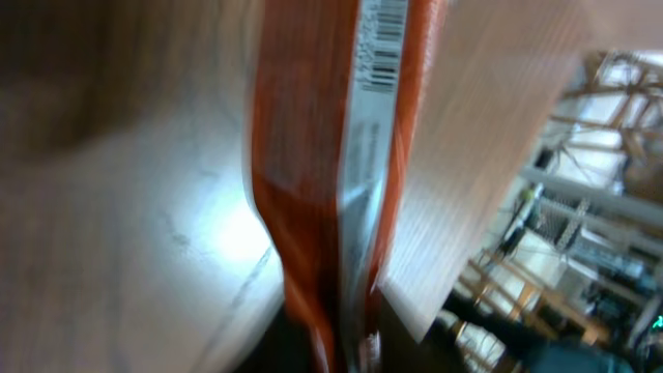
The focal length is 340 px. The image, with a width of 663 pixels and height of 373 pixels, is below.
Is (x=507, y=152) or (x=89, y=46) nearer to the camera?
(x=89, y=46)

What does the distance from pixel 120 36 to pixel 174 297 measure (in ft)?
0.41

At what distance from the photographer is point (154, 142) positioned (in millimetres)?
144

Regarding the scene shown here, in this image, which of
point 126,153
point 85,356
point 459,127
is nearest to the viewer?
point 126,153

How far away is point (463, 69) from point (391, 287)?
174 millimetres

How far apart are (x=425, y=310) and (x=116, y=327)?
0.844ft

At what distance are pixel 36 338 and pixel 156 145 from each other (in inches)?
3.95

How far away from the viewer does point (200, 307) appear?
0.19 metres

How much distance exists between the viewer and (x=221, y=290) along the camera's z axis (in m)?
0.19

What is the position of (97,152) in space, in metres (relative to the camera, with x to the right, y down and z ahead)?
(-0.093, -0.013, 0.134)

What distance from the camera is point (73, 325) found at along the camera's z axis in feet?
0.50

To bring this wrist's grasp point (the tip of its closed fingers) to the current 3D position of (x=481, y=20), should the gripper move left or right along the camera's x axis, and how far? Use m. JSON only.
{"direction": "right", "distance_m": 0.101}

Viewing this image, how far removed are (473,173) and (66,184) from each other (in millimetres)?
271

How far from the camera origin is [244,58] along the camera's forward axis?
151 mm

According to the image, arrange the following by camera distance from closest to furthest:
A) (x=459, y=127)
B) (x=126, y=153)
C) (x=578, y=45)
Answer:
(x=126, y=153) → (x=459, y=127) → (x=578, y=45)

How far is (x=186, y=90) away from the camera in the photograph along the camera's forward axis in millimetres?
143

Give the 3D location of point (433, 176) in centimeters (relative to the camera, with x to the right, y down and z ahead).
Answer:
(7.9, -0.6, 25.3)

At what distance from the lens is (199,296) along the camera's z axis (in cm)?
18.3

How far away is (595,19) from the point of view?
0.29m

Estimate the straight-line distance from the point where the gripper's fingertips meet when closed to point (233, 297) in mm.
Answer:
118

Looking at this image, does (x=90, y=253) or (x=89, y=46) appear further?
(x=90, y=253)

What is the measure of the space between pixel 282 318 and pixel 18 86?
12.3cm

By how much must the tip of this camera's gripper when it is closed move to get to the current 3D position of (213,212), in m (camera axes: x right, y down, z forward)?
(-0.058, -0.021, 0.075)

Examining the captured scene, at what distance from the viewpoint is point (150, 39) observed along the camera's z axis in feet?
0.42

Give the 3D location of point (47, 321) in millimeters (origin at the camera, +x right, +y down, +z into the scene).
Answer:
(-124, 60, 146)

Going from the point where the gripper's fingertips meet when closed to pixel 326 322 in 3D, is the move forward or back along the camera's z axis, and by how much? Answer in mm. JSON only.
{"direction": "back", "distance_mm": 19}

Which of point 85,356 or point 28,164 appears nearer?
point 28,164
